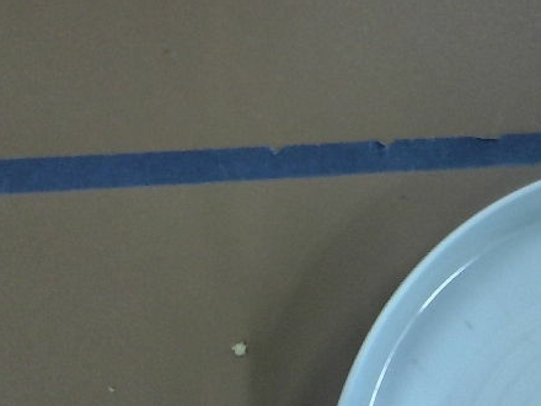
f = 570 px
Estimate how far from the lens the spot at pixel 160,170 is. I need it in centimeters. Tell me briefly. The camera is separated from the spot at pixel 160,170 by 16.3 centimeters.
Find out if the spot at pixel 189,48 is farther than 36 centimeters from the camera no
The spot at pixel 367,327 is less than 8 centimeters from camera, true? no
